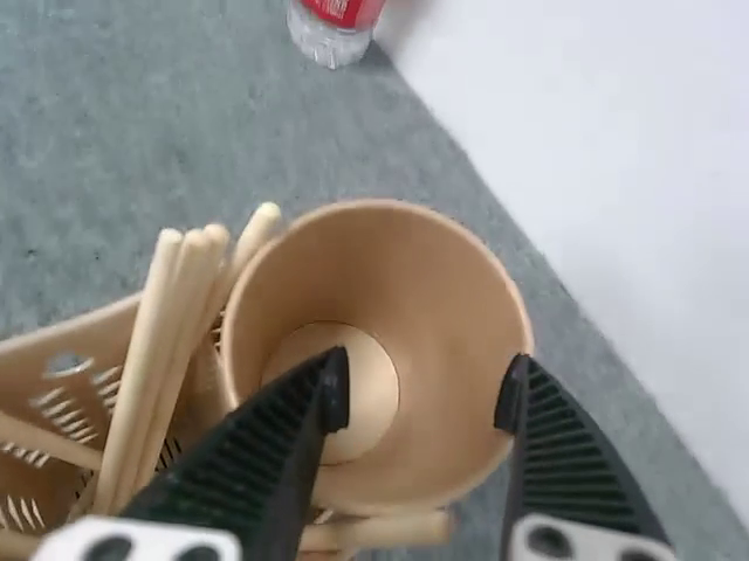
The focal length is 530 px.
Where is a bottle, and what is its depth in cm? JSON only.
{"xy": [331, 29], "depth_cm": 37.0}
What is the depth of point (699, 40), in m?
0.26
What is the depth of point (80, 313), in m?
0.28
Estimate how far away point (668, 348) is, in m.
0.35
